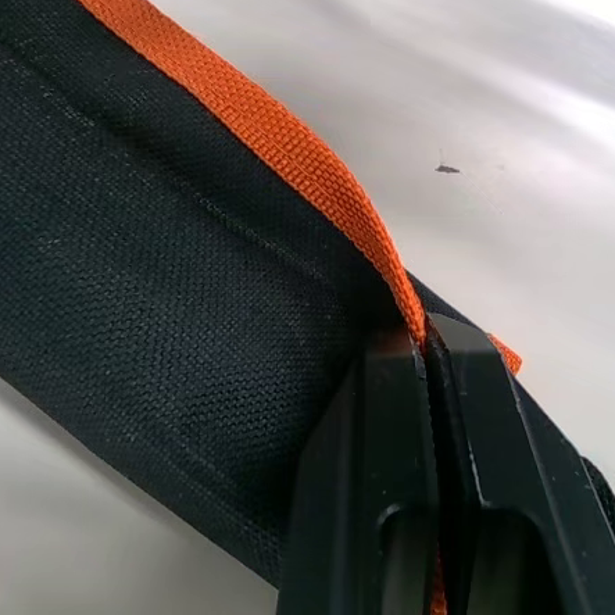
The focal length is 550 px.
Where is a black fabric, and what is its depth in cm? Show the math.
Location: (125, 264)
Opposite edges: (5, 378), (223, 126)
Size in the image = √((223 - 5)² + (378 - 126)²) = 333 px
True size ≈ 5.3 cm
Depth = focal length × true size / size in the image = 550 × 5.3 / 333 = 8.8 cm
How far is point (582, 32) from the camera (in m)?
0.22
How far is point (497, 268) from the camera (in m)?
0.14
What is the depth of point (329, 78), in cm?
16.3
